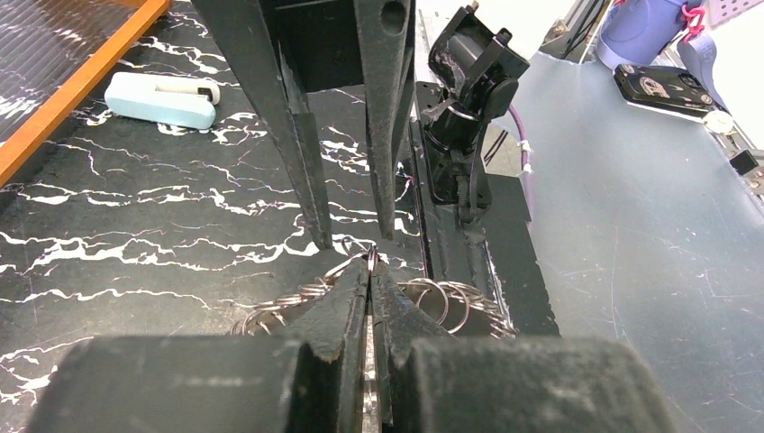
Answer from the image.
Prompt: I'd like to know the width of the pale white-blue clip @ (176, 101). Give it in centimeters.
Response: 5.0 centimeters

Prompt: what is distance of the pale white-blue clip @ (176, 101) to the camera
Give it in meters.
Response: 0.401 meters

